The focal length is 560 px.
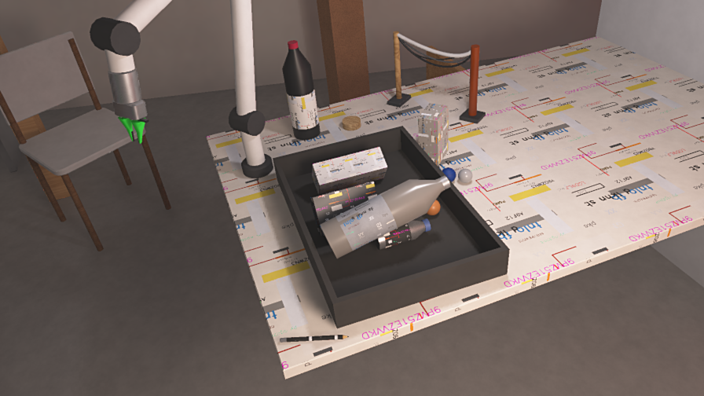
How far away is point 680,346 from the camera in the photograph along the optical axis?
1.90 metres

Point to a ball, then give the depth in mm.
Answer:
(465, 175), 1505 mm

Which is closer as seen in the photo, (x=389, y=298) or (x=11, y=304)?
(x=389, y=298)

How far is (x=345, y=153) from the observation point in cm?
163.9

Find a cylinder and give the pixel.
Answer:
(351, 122)

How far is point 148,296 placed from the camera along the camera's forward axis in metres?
2.33

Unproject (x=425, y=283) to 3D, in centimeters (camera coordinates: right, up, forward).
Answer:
(15.5, -18.0, 117.2)

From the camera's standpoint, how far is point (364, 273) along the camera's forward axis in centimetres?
128.3

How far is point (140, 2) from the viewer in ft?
3.90

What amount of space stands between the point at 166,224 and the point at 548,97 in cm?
184.0

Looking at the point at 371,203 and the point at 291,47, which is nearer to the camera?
the point at 371,203

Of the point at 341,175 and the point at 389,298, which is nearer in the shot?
the point at 389,298

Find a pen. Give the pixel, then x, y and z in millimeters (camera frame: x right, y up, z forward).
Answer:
(313, 338), at (-80, -287, 1138)

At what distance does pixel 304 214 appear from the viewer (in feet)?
4.86

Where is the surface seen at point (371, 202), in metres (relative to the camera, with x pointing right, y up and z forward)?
(0.044, -0.010, 1.266)

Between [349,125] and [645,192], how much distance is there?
0.88 metres

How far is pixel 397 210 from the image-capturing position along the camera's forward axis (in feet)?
4.10

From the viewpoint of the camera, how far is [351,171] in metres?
1.50

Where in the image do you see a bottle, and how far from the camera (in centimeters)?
(300, 93), 170.0 centimeters

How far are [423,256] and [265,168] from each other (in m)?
0.58

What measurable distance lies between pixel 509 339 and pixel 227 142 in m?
1.20
